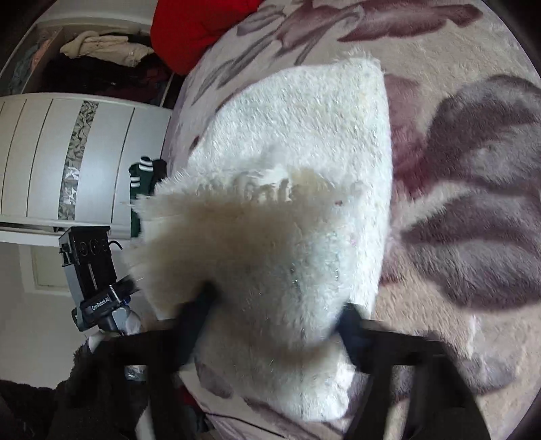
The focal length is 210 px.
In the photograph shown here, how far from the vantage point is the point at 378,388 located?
4.2 centimetres

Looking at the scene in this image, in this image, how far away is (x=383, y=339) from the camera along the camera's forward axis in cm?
6.0

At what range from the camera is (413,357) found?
49 millimetres

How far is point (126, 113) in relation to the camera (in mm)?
1072

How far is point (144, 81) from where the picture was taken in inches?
44.34

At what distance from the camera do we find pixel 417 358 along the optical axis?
0.047 metres

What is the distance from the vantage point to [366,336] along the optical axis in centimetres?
6.6

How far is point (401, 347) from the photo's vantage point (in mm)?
54
